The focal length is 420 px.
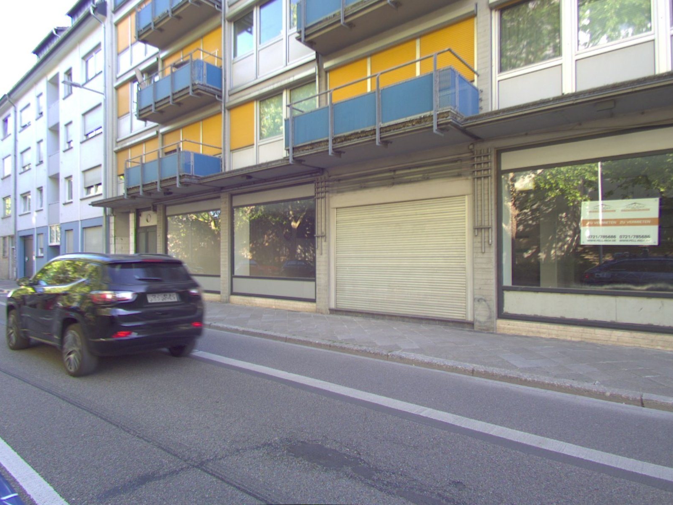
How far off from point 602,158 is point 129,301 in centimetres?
730

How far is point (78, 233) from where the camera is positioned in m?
20.5

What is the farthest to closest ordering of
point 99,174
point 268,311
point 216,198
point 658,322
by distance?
point 99,174 → point 216,198 → point 268,311 → point 658,322

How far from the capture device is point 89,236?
19.8m

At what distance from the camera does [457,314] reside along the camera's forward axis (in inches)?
337

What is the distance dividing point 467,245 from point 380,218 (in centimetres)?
207

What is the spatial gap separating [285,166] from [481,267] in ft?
16.5

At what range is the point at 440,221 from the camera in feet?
28.8

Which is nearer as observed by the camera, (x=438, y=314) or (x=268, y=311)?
(x=438, y=314)

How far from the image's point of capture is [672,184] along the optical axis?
9.76 meters

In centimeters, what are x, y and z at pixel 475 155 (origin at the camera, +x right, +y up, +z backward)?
(264, 179, -822)

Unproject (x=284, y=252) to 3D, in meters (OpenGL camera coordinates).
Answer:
(-2.58, -0.01, -20.43)

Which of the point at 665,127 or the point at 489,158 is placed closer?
the point at 665,127

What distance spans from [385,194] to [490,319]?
3406mm

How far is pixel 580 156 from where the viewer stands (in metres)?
7.29

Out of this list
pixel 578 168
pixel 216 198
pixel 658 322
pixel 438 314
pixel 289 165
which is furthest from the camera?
pixel 216 198

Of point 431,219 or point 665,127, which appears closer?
point 665,127

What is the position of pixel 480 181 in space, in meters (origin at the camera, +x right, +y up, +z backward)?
(2.73, 1.32, -8.16)

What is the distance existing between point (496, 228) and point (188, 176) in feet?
28.1

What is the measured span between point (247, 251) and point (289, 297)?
2933 mm

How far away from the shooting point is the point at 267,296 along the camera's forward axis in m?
11.9

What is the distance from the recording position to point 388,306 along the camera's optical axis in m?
9.50

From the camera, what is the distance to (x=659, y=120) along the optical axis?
6.57 metres
